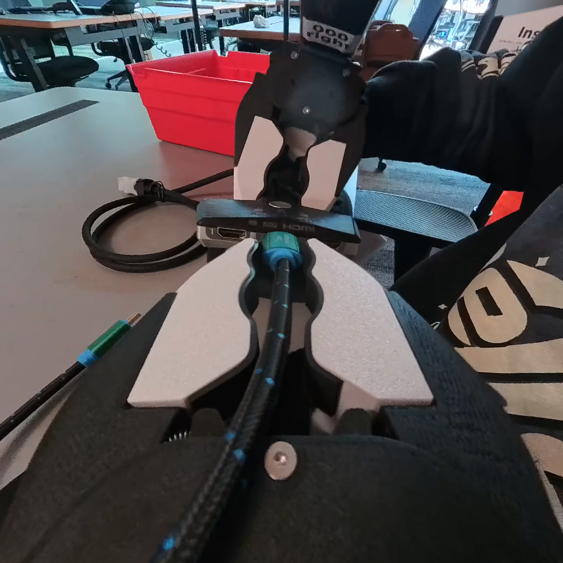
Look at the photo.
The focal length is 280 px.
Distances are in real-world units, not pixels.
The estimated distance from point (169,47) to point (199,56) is 414.4 centimetres.
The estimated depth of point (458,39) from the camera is 383.4 centimetres.
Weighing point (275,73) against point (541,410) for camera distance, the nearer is point (541,410).
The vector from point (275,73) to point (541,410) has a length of 25.6 centimetres.
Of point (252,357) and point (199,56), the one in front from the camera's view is point (252,357).
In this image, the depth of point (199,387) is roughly 6.7 centimetres.
